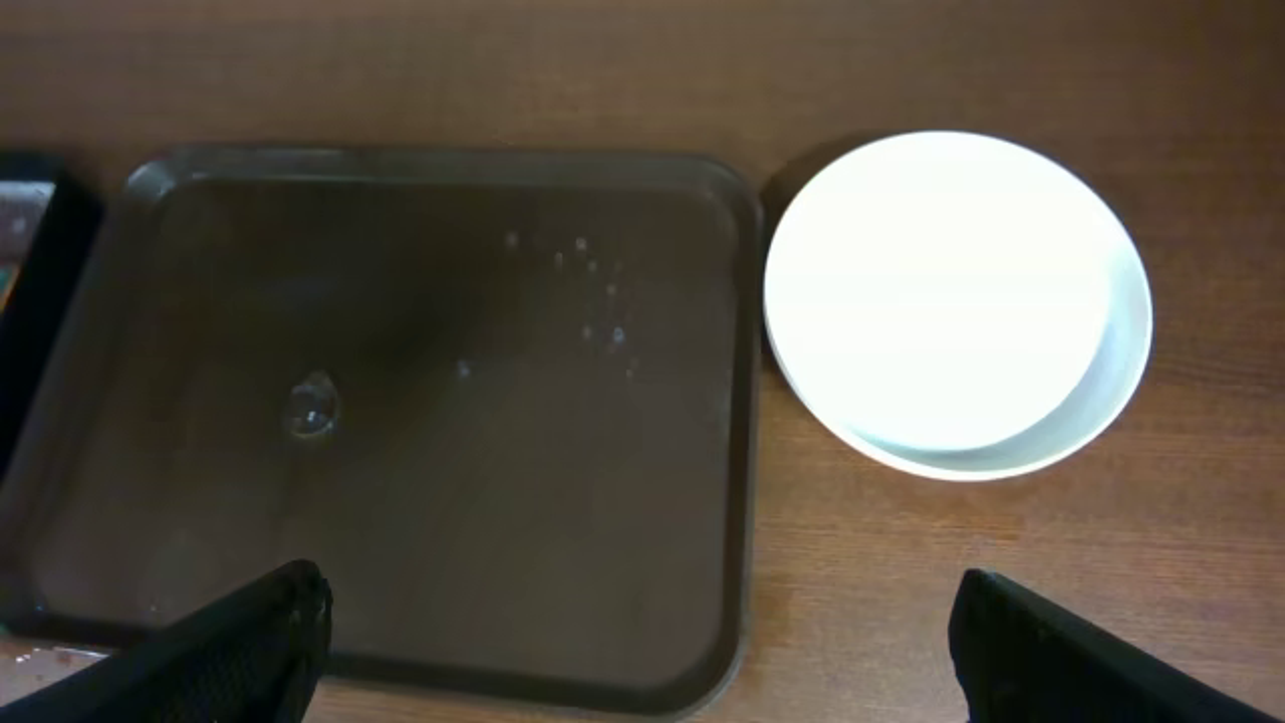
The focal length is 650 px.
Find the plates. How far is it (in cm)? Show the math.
Pixel: (944, 292)
Edge pixels: (765, 285), (1150, 328)
Size in the image = sqrt((1150 - 765)^2 + (328 - 285)^2) = 387 px
Actual size: about 19.3 cm
Depth = focal length * actual size / size in the image = 650 * 19.3 / 387 = 32.4 cm
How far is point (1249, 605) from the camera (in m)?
0.298
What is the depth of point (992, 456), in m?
0.320
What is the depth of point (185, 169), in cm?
43.1
